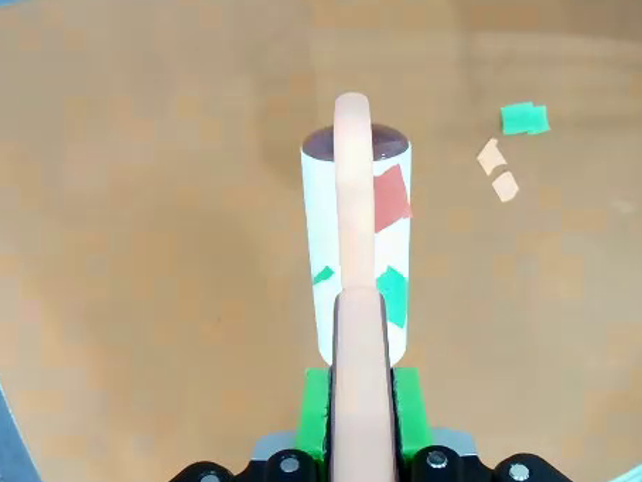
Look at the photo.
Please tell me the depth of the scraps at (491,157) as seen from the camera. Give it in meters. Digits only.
0.39
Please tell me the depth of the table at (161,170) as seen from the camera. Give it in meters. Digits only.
0.34
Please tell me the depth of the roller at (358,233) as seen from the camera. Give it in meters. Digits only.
0.15
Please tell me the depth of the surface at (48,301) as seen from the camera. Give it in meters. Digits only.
0.34
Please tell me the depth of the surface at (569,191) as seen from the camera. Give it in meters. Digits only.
0.42
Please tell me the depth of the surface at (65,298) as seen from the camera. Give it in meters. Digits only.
0.34
